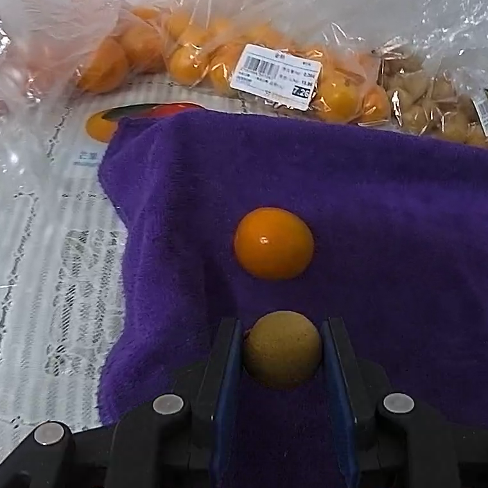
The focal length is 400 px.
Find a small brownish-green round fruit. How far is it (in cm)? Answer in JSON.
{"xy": [281, 352], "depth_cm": 10.5}
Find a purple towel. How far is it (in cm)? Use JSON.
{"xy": [438, 242], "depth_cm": 22.2}
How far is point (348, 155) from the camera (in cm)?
22.2
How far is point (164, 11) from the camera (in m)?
0.26
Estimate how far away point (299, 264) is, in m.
0.17
